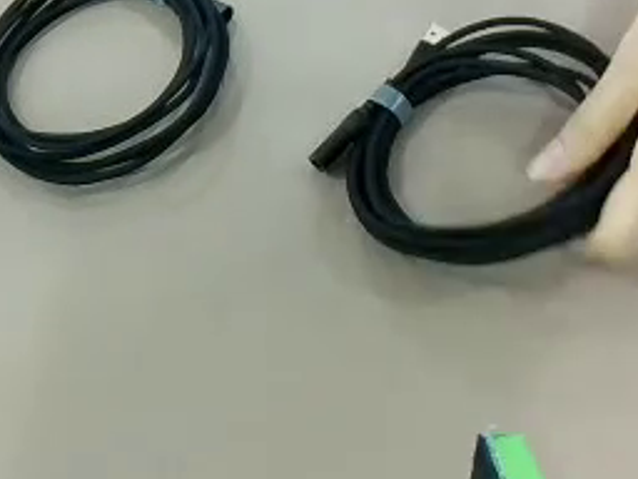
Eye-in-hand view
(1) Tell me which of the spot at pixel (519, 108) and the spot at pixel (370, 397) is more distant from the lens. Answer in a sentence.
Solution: The spot at pixel (519, 108) lies farther out.
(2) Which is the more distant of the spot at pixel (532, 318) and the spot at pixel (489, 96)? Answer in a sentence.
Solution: It would be the spot at pixel (489, 96).
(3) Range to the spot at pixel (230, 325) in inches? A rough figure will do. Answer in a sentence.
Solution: The depth is 16 in.
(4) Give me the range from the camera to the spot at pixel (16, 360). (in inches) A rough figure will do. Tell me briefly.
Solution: Approximately 16 in.
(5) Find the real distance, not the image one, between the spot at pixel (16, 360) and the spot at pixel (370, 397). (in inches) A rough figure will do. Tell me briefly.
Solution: Looks like 6 in.
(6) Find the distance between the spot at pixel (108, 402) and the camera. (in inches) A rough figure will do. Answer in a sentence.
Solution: It's 15 in away.
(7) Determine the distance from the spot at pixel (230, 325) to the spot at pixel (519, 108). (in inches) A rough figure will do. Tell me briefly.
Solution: Around 7 in, point to point.
